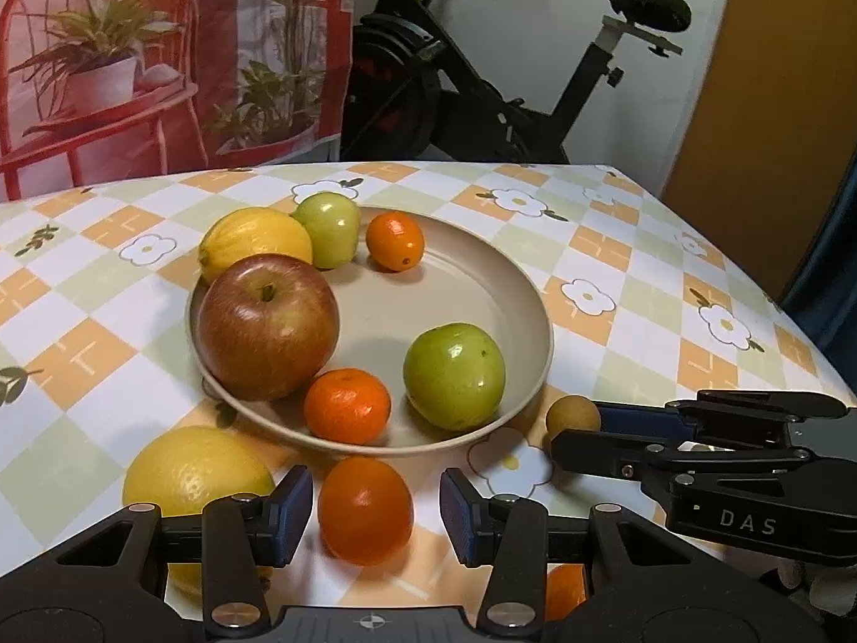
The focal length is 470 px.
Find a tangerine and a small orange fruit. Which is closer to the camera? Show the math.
Tangerine: pixel (347, 405), depth ≈ 19.0 cm
Small orange fruit: pixel (396, 242), depth ≈ 28.3 cm
Depths: 19.0 < 28.3
Answer: tangerine
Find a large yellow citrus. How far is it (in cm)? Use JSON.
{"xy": [195, 476], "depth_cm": 13.7}
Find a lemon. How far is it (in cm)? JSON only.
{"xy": [254, 238], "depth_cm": 22.3}
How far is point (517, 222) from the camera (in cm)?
37.7
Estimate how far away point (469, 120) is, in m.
1.133
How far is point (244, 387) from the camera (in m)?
0.191
